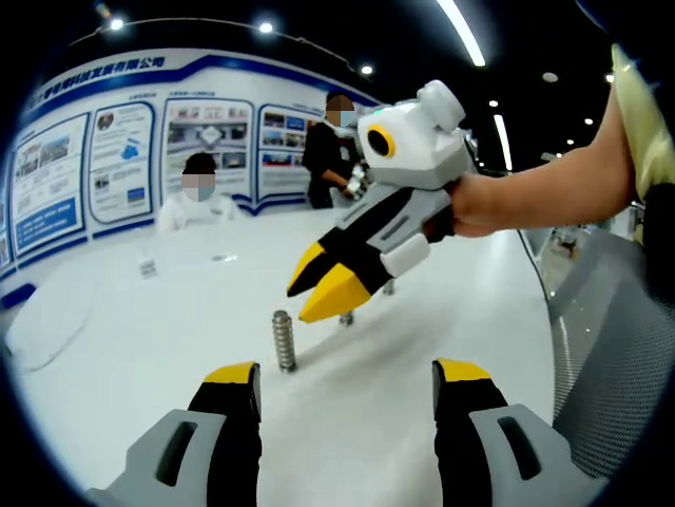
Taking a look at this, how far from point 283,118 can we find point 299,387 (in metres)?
2.643

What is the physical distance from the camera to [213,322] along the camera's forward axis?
23.1cm

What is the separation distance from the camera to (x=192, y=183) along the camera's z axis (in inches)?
42.09

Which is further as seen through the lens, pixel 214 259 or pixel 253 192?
pixel 253 192

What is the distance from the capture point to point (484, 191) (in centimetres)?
15.5

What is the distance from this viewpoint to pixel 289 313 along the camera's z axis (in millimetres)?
268

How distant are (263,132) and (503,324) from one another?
8.233 feet

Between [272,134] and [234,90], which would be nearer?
[234,90]

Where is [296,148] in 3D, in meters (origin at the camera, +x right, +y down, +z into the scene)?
(-0.527, -1.291, 2.347)

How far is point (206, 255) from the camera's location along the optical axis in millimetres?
473

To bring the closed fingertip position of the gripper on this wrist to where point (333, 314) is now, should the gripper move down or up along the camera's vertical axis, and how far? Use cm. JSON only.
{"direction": "up", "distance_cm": 2.1}

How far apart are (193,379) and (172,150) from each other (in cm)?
215.7

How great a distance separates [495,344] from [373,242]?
0.191 m

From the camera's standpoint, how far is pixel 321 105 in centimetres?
237.2

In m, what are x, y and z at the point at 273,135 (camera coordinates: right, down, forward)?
(-0.748, -1.349, 2.100)

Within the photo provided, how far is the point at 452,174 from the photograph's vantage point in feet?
0.464

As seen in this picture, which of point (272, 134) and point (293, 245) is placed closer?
point (293, 245)

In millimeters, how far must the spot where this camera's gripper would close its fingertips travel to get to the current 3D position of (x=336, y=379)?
70

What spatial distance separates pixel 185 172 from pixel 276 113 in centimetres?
152.1

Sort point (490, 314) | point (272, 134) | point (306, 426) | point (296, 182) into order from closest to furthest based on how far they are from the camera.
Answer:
point (306, 426)
point (490, 314)
point (272, 134)
point (296, 182)

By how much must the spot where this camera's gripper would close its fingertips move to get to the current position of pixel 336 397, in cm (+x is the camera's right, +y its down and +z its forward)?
(-0.8, 4.9, 3.5)

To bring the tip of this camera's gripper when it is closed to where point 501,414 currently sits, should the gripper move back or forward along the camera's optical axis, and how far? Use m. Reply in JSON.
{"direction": "back", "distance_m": 0.067}

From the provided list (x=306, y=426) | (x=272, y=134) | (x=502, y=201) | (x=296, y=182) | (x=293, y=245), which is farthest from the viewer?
(x=296, y=182)

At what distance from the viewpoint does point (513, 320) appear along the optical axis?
23.2 cm

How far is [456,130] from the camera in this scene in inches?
5.21

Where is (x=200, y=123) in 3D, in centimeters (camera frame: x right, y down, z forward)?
(-132.5, -127.6, 149.8)

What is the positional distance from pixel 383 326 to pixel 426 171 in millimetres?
174
